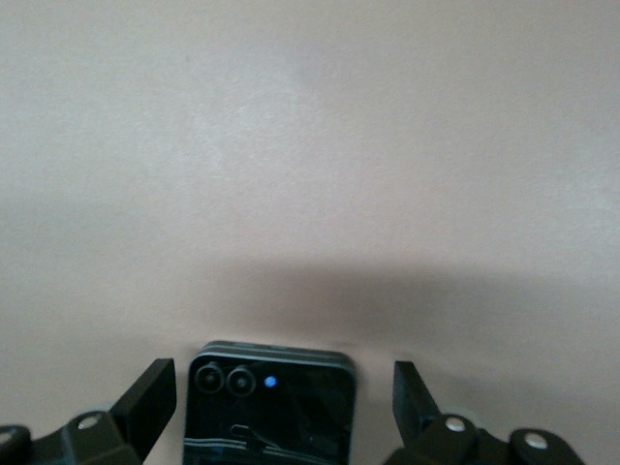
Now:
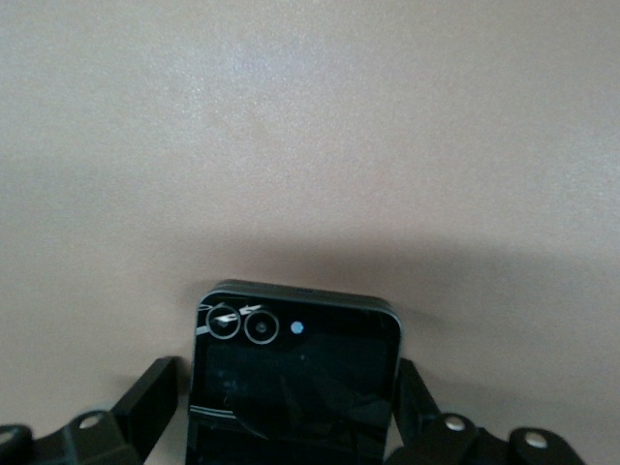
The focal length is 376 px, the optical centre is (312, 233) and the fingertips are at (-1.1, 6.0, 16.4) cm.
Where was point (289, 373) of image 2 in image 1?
[267, 415]
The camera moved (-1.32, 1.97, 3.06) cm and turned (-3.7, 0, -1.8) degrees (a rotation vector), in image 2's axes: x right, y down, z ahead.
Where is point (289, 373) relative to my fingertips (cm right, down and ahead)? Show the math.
Same point in image 1: (267, 415)
Lens distortion: small
With the camera's turn undone = (267, 415) rotated by (3.7, 0, 1.8) degrees = (263, 384)
Disparity in x = 263 - 289 = -26 px
Pixels from centre = 263 - 312 = -49 px
Depth = (focal length · move right - pixels from centre · move ahead) / disparity = (376 · (-1.32) - (-49) · 3.06) / (-26) = (-496.32 - (-149.94)) / (-26) = -346.38 / (-26) = 13.3 cm
Right of the camera = (x - centre x) · depth / focal length = (289 - 312) · 13.3 / 376 = -0.8 cm
Down from the camera = (y - centre y) · depth / focal length = (373 - 233) · 13.3 / 376 = 5.0 cm
Offset = (right, down, depth) - fingertips = (-0.8, 5.0, 13.3) - (-1.1, 6.0, 16.4) = (0.3, -1.0, -3.1) cm
Between the fingers? maybe
